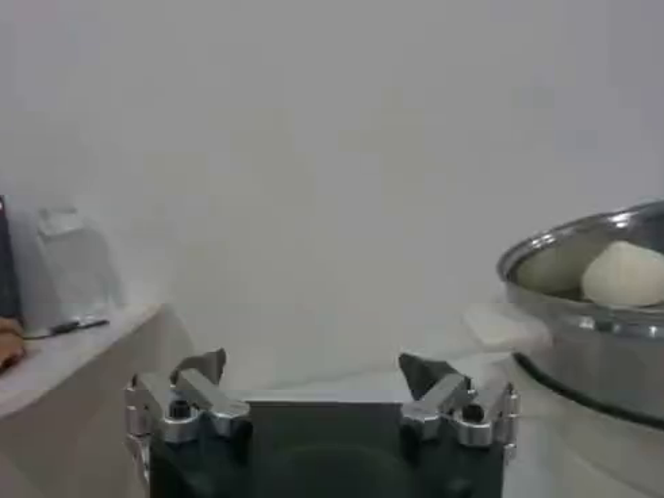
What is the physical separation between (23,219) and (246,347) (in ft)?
1.640

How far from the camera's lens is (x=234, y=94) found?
0.715 meters

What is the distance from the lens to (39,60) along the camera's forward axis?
2.450 ft

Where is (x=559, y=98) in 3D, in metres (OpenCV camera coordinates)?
(0.317, -0.212, 0.654)

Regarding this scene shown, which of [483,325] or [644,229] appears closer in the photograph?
[483,325]

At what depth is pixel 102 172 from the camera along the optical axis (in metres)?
0.773

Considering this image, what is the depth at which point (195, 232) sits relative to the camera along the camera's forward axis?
77.1cm

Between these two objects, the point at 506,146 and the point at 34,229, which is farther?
the point at 34,229

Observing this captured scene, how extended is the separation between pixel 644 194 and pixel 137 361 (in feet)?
2.898

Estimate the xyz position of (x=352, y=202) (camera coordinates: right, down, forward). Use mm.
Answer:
(31, -75, 725)

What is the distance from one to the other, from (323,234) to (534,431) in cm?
39.9

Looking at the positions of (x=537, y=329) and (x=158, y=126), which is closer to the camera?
(x=537, y=329)

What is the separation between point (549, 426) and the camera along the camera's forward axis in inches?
14.76

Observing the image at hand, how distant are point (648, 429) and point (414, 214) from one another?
1.533 ft

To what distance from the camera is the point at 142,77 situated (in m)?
0.730

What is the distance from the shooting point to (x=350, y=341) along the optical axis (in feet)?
2.535

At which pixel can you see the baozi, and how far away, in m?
(630, 274), 0.431 m

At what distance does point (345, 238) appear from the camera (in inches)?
29.10
